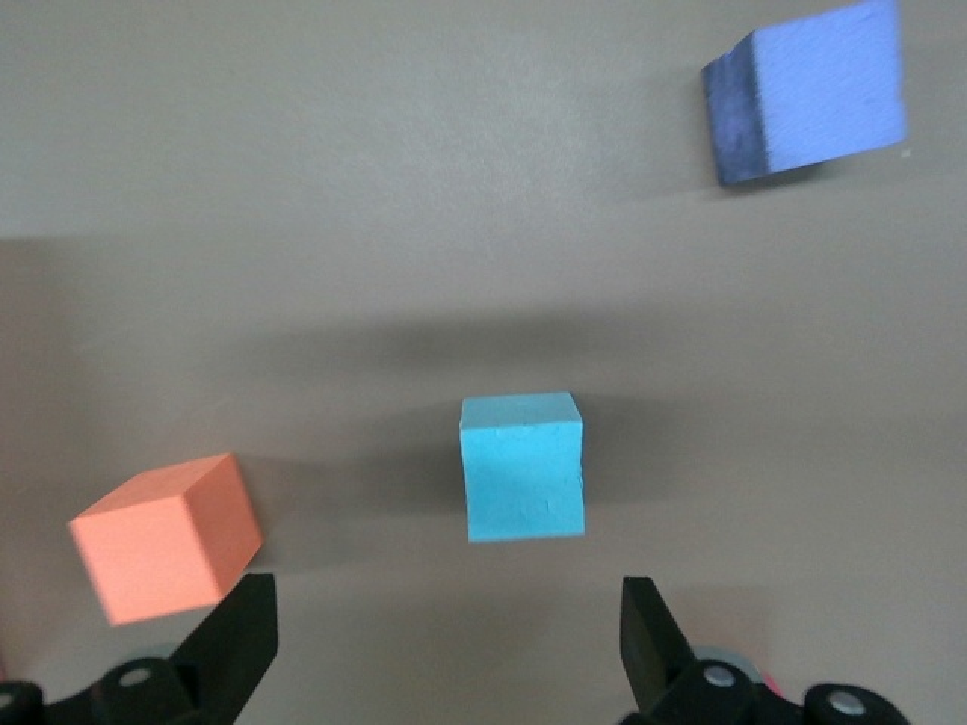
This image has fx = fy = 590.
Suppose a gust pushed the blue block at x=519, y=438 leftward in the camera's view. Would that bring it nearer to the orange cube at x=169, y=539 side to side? yes
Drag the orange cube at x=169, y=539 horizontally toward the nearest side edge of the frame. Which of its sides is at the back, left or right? right
